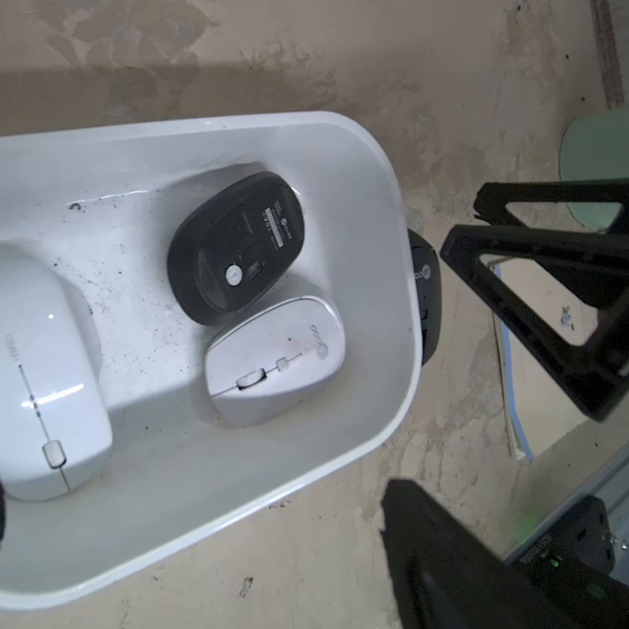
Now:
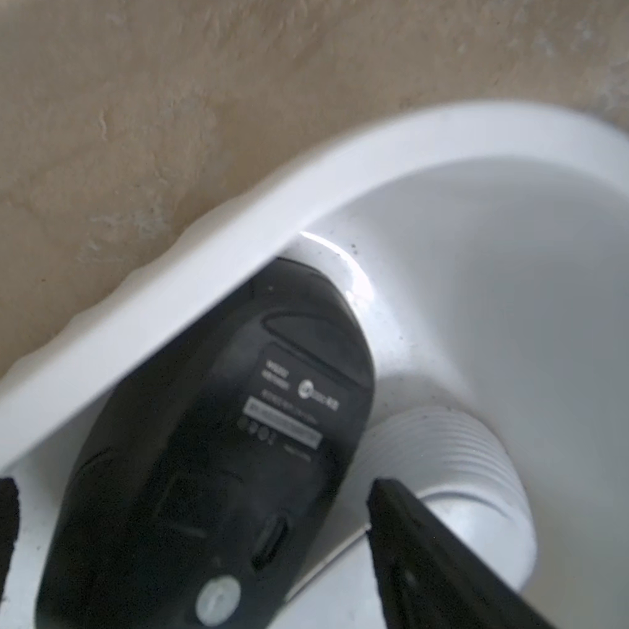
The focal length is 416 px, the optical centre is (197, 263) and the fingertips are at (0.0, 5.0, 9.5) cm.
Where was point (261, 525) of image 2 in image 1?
[255, 259]
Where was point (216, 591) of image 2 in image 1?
[234, 270]
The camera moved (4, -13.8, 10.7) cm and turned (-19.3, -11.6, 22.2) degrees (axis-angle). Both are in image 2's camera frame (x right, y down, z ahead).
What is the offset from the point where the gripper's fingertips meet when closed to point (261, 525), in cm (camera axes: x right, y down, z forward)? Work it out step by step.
Match in image 1: (255, 259)
Lens distortion: small
With the camera's turn undone = (255, 259) rotated by (19.3, 11.6, -22.2) degrees = (315, 69)
Shift in y = 69 − 525 = -456 px
Pixels from centre = 69 − 263 = -194 px
Depth = (focal length × move down − pixels from centre × move ahead) / shift = (416 × (-13.8) − (-194) × 10.7) / (-456) = (-5740.8 − (-2075.8)) / (-456) = -3665 / (-456) = 8.0 cm
Right of the camera ≈ 1.2 cm
Down from the camera ≈ 4.7 cm
From the fingertips = (right, down, depth) − fingertips = (1.2, 4.7, 8.0) − (0.0, 5.0, 9.5) = (1.2, -0.3, -1.5) cm
If I closed now, would that point be between the fingertips? yes
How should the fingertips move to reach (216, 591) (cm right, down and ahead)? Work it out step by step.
Match in image 1: (234, 270)
Lens distortion: small
With the camera's turn undone = (234, 270) rotated by (19.3, 11.6, -22.2) degrees = (296, 92)
Shift in y = 92 − 591 = -499 px
Pixels from centre = 92 − 263 = -171 px
Depth = (focal length × move down − pixels from centre × move ahead) / shift = (416 × (-13.8) − (-171) × 10.7) / (-499) = (-5740.8 − (-1829.7)) / (-499) = -3911.1 / (-499) = 7.8 cm
Right of the camera ≈ 0.4 cm
Down from the camera ≈ 5.8 cm
From the fingertips = (right, down, depth) − fingertips = (0.4, 5.8, 7.8) − (0.0, 5.0, 9.5) = (0.4, 0.8, -1.7) cm
If I closed now, would that point be between the fingertips? yes
